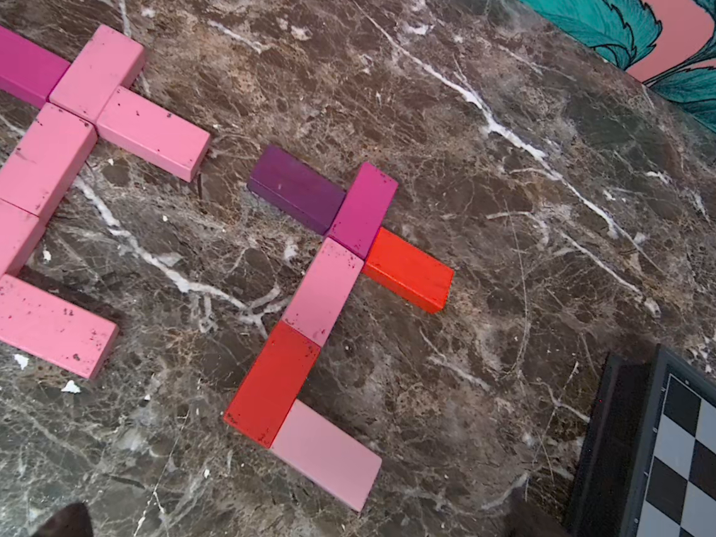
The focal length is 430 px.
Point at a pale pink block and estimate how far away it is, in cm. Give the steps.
Location: (311, 445)
Opposite edges: (282, 424), (371, 487)
Span in the image = sqrt((371 - 282)^2 + (487 - 424)^2) = 109 px
Real span ≈ 6.0 cm
Distance from the camera = focal length * real span / span in the image = 430 * 6.0 / 109 = 23.7 cm
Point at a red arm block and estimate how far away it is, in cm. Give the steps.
Location: (265, 398)
Opposite edges: (249, 371), (296, 396)
Span in the image = sqrt((296 - 249)^2 + (396 - 371)^2) = 53 px
Real span ≈ 2.9 cm
Distance from the camera = focal length * real span / span in the image = 430 * 2.9 / 53 = 23.5 cm
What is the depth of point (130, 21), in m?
0.289
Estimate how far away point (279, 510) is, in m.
0.236
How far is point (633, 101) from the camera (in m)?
0.411
